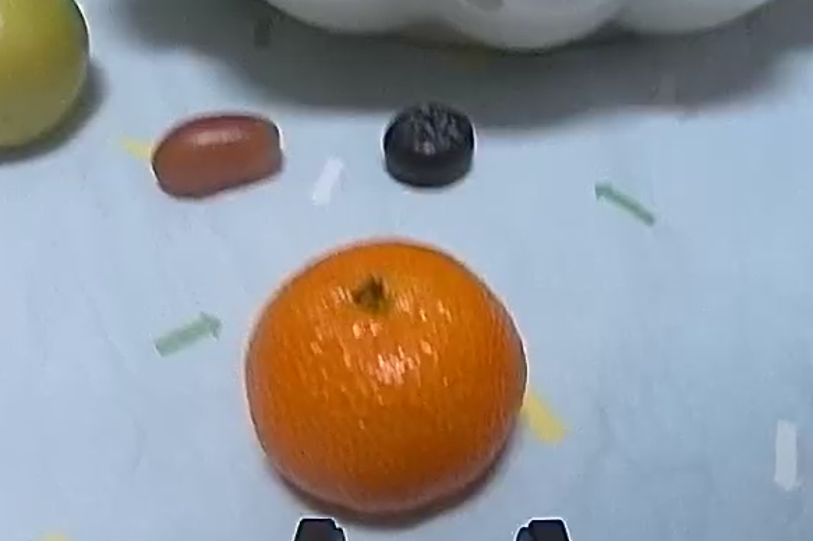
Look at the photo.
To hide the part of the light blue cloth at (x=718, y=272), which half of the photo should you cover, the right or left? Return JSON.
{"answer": "right"}

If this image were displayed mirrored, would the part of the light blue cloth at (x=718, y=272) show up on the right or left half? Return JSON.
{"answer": "left"}

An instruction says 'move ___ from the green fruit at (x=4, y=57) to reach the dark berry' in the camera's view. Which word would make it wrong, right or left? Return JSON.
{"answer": "left"}

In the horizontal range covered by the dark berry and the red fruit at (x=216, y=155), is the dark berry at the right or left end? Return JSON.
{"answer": "right"}

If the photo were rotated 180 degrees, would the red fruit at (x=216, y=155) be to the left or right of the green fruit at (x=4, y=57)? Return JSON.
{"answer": "left"}

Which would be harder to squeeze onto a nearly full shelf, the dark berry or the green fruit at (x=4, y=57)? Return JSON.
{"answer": "the green fruit"}

